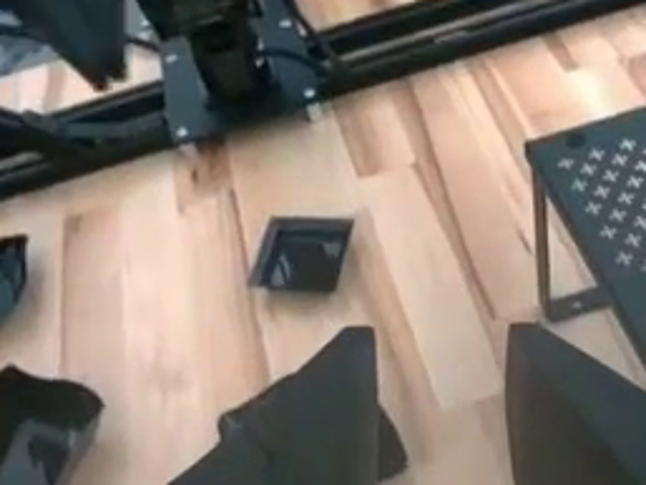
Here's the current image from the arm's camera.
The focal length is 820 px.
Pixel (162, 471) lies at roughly 486 millimetres from the camera.
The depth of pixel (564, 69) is 640 millimetres.
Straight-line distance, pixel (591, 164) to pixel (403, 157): 240 millimetres.
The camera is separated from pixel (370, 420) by 82 millimetres.
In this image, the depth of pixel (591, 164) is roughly 387 millimetres.
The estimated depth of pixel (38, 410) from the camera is 507 millimetres.
